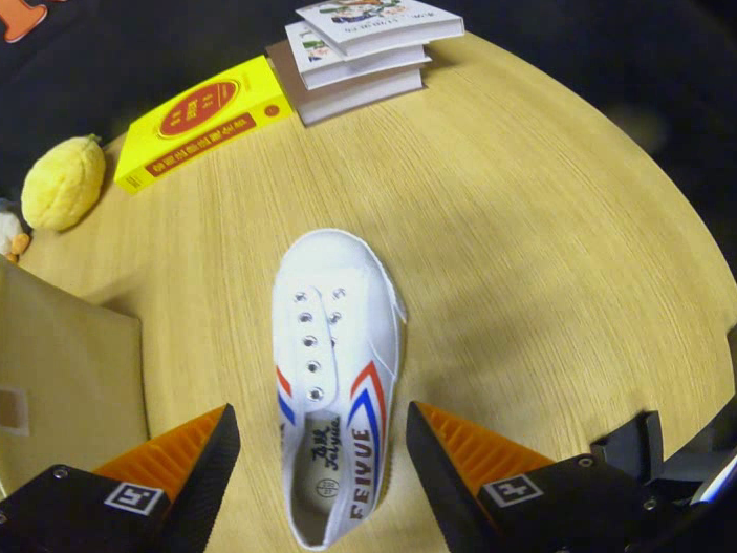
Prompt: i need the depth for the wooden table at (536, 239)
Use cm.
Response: I'd say 24.6cm.

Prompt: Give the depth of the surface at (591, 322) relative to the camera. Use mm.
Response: I'd say 209mm.

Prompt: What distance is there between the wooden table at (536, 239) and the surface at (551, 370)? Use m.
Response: I get 0.113m.

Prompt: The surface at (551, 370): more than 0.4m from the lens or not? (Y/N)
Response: N

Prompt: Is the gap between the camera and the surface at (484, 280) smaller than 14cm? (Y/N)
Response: N

